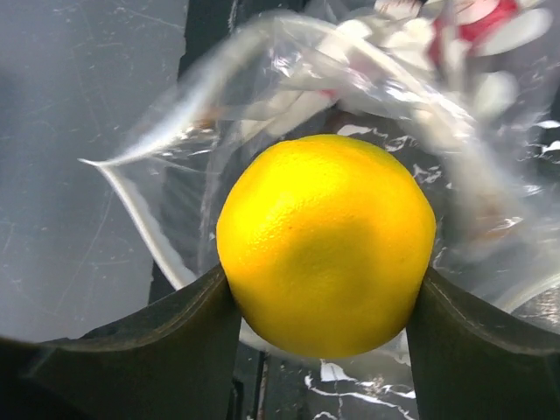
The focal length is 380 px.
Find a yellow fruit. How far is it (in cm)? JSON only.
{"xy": [325, 227], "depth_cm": 10.1}
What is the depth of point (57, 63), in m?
0.422
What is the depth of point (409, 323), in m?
0.132
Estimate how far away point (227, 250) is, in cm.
11.0
